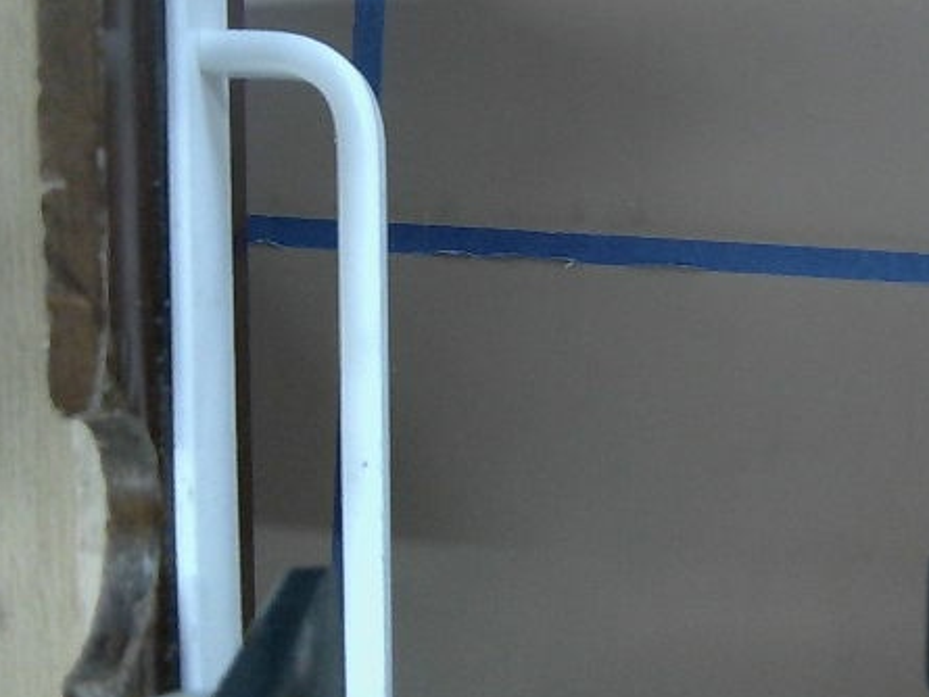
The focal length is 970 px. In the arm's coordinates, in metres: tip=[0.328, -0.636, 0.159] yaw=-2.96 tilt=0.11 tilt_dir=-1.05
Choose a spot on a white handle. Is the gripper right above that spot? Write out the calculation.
White handle: pixel (209, 55)
Where the gripper would land: (612, 410)
Offset right in the image ≈ -0.071 m
Offset up in the image ≈ 0.090 m
Image right, in the arm's axes = (cos(yaw), sin(yaw)) = (cos(-2.96), sin(-2.96)) = (-0.984, -0.181)
Image up, in the arm's axes = (-sin(yaw), cos(yaw)) = (0.181, -0.984)
Move = offset right × image right + offset up × image up = -0.071 × (-0.984, -0.181) + 0.090 × (0.181, -0.984) = (0.086, -0.076) m
Target = tip + move = (0.328, -0.636) + (0.086, -0.076) = (0.414, -0.712) m
Distance to move = √(0.086² + (-0.076)²) = 0.115 m
Lined up (within 0.02 m)? 0.115 ≥ 0.02, so no
